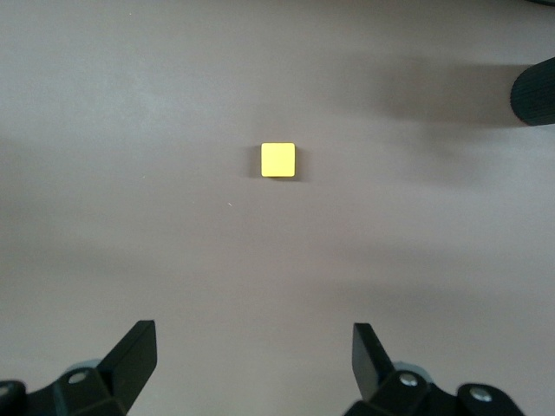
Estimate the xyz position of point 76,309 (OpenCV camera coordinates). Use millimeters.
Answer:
(-365, 181, 598)

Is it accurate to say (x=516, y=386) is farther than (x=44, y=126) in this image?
Yes

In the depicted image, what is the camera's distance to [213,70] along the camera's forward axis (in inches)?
21.02

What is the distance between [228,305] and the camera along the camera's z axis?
1.950 ft

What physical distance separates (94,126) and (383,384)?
0.590 m

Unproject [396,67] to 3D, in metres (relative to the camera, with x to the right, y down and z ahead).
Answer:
(0.186, -0.227, 0.531)

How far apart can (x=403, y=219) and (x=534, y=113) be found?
0.247m

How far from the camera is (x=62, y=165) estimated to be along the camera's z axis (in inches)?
22.00

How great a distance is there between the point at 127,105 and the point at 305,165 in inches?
12.12

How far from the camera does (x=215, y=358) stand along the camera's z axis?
610mm

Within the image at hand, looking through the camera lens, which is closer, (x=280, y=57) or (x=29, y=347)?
(x=280, y=57)

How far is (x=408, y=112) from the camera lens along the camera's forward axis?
541 mm

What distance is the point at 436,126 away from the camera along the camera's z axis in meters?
0.544

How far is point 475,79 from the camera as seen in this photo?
53.3cm

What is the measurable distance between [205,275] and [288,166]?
0.242 metres

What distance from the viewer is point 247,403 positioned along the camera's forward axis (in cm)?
62.4

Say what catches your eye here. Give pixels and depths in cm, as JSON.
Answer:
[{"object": "block", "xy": [278, 160], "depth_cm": 50.6}]

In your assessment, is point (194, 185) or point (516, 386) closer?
point (194, 185)
